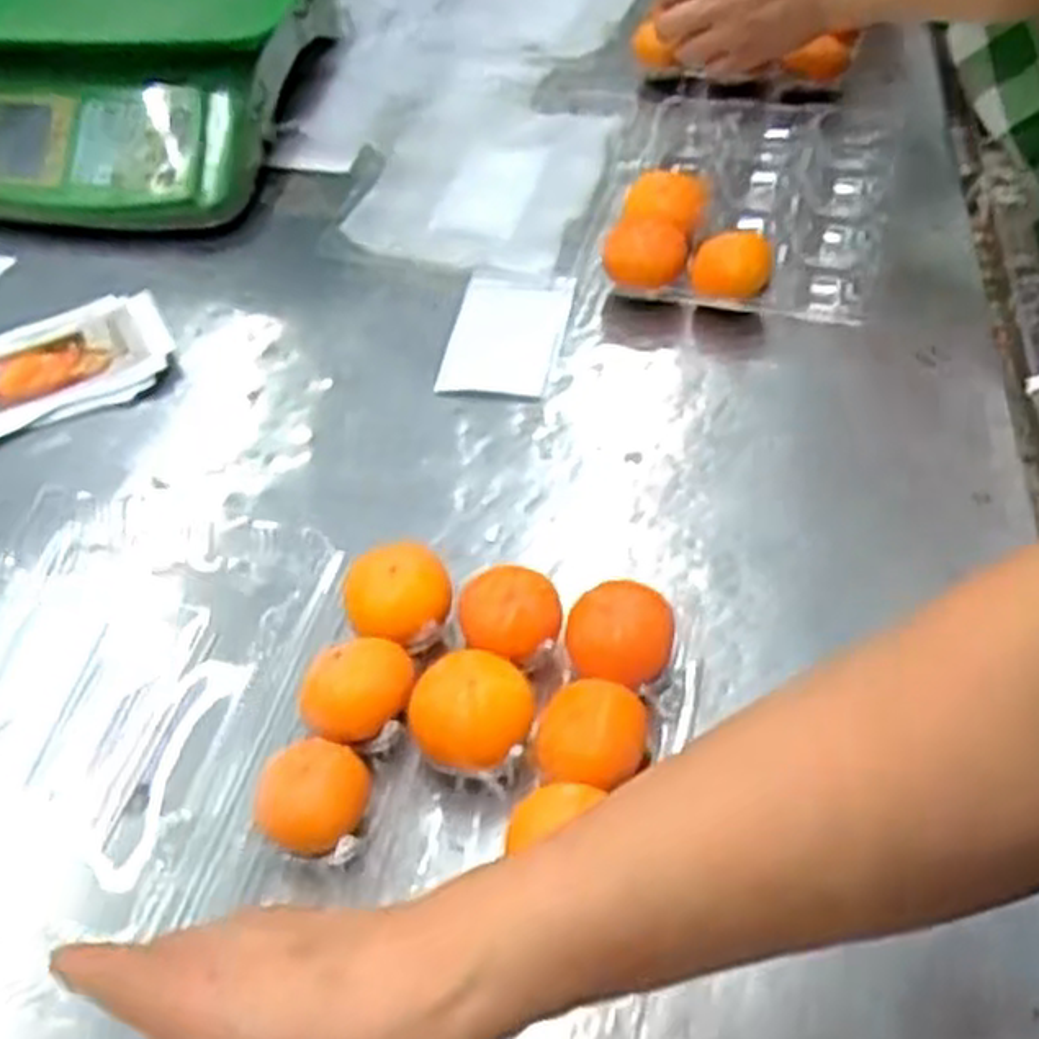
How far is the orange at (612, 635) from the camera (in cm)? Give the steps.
Opposite edges: (564, 633), (675, 633)
Physical span ≈ 5.0 cm
Span in the image = 675 - 564 = 111 px
Focal length ≈ 1170 px
Distance = focal length × physical span / span in the image = 1170 × 5.0 / 111 = 52.7 cm
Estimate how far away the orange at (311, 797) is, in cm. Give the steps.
Opposite edges: (311, 737), (311, 858)
Physical span ≈ 5.0 cm
Span in the image = 858 - 737 = 121 px
Distance = focal length × physical span / span in the image = 1170 × 5.0 / 121 = 48.3 cm
